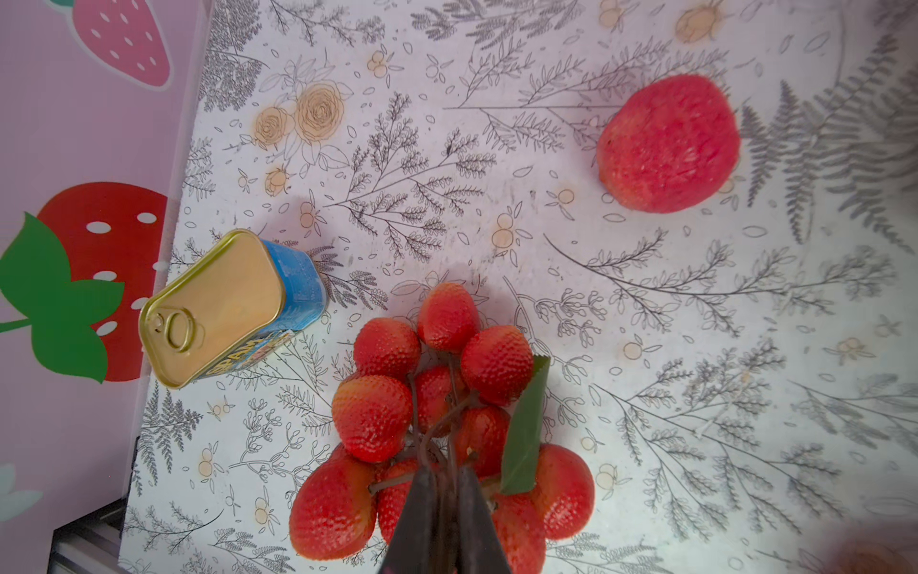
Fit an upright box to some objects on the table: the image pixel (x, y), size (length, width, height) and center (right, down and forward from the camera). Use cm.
- red round fruit: [675, 142], [4.8, 4.7, 4.9], [9.1, -5.4, 15.8] cm
- blue metal can: [247, 296], [10.2, 5.8, 4.8], [-13.6, 1.5, 20.0] cm

